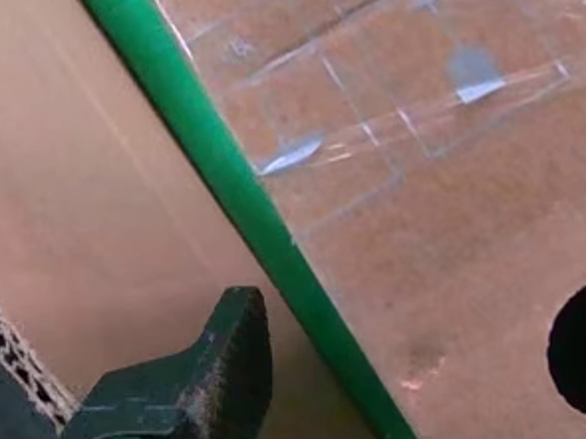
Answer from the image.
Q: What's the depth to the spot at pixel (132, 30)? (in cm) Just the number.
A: 35.2
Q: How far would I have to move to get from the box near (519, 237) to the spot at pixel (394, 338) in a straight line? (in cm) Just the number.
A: 2.5
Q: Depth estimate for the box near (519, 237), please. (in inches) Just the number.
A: 5.1
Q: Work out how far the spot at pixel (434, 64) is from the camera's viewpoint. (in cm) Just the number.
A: 13.2
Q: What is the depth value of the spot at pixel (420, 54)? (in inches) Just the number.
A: 5.2
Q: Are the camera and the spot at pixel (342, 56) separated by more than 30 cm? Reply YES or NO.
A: NO
